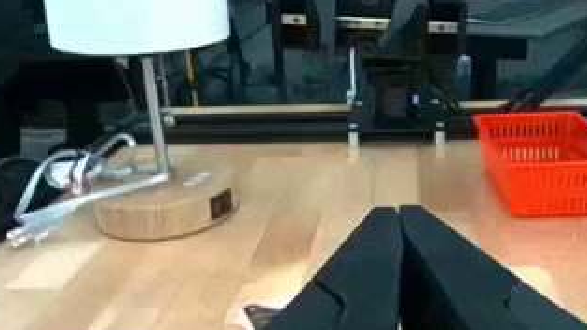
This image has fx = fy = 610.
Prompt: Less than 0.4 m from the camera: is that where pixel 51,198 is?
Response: No

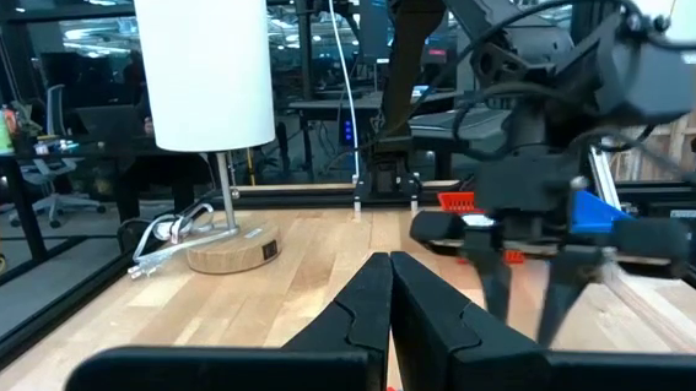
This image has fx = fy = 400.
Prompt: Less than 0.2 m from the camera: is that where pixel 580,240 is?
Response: No

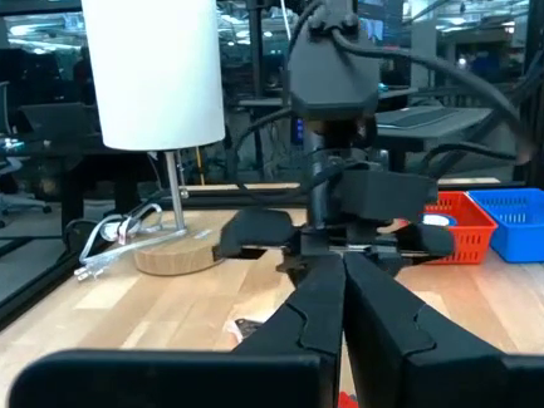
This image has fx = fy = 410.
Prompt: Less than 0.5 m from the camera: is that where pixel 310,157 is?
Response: Yes

